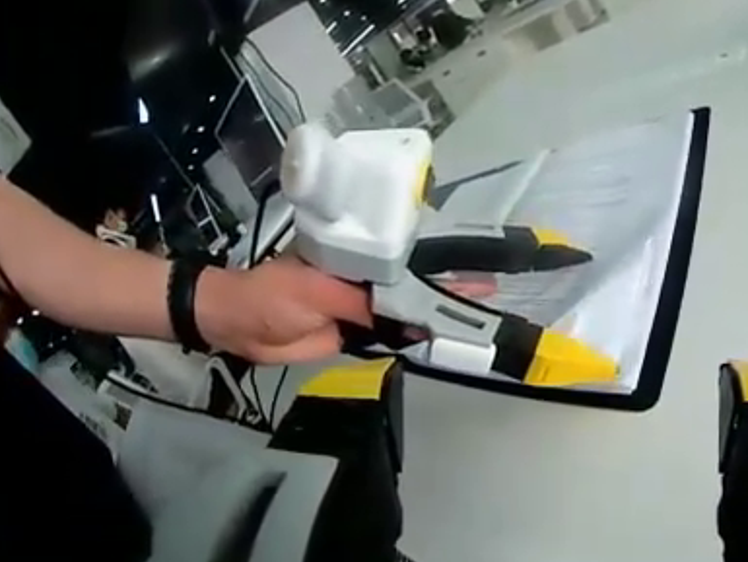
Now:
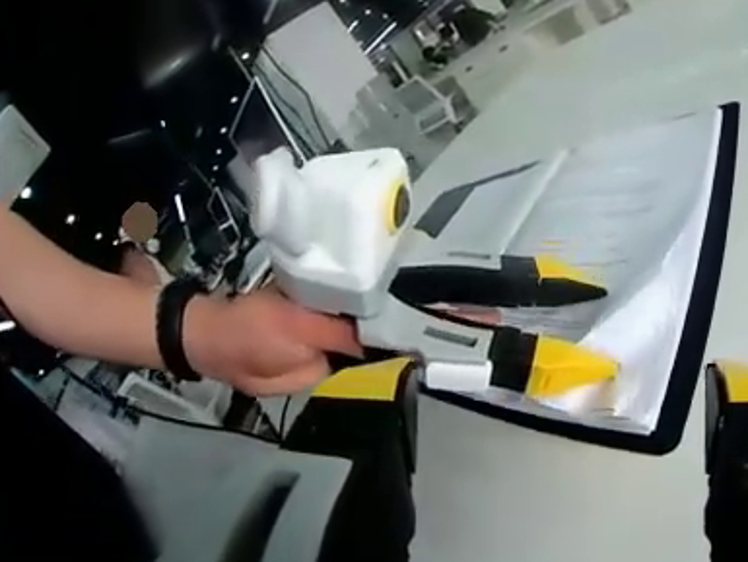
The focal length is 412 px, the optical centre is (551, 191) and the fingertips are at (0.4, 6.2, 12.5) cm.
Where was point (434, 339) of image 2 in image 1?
[443, 316]
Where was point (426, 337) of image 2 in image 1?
[436, 313]
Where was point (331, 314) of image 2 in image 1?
[353, 281]
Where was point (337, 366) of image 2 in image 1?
[344, 338]
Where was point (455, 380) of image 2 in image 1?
[458, 358]
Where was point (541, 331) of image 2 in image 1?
[541, 317]
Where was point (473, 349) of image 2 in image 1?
[480, 330]
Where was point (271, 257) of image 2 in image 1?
[285, 235]
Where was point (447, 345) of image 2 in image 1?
[455, 323]
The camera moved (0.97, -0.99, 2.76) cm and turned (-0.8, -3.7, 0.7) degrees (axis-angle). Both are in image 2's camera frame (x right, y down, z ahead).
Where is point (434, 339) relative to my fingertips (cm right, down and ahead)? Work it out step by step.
Same point in image 1: (443, 316)
Lens distortion: too large to triangulate
Depth: about 18.3 cm
Right of the camera: about -5.6 cm
Down from the camera: about 7.1 cm
From the fingertips = (right, down, depth) - fingertips = (-5.6, 7.1, 18.3) - (0.4, 6.2, 12.5) = (-6.0, 0.9, 5.8) cm
Is that point where the fingertips would close? no
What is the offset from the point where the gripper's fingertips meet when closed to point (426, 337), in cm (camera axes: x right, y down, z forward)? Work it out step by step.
Same point in image 1: (436, 313)
Lens distortion: too large to triangulate
Depth: about 18.3 cm
Right of the camera: about -6.0 cm
Down from the camera: about 7.0 cm
From the fingertips = (right, down, depth) - fingertips = (-6.0, 7.0, 18.3) - (0.4, 6.2, 12.5) = (-6.4, 0.8, 5.8) cm
Is that point where the fingertips would close? no
